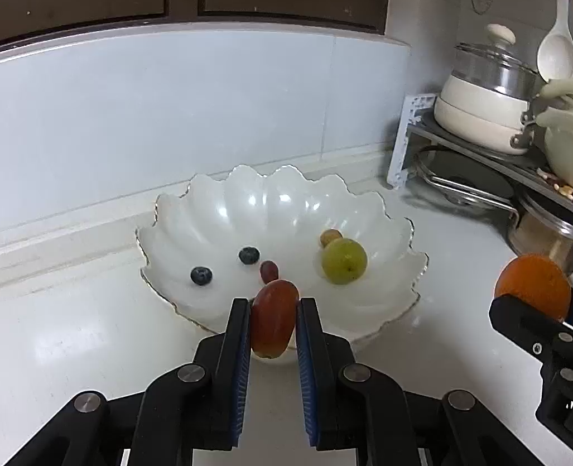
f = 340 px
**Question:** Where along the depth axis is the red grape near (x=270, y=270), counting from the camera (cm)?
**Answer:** Around 35.5 centimetres.

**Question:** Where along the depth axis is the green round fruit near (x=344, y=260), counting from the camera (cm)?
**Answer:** Around 34.5 centimetres.

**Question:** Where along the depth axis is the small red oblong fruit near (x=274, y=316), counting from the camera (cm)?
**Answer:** Around 11.4 centimetres.

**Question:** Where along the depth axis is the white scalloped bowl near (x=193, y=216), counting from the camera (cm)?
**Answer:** Around 38.8 centimetres.

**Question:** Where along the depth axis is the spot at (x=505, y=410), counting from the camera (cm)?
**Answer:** Around 24.4 centimetres.

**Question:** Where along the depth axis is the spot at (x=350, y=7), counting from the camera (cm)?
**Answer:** Around 47.5 centimetres.

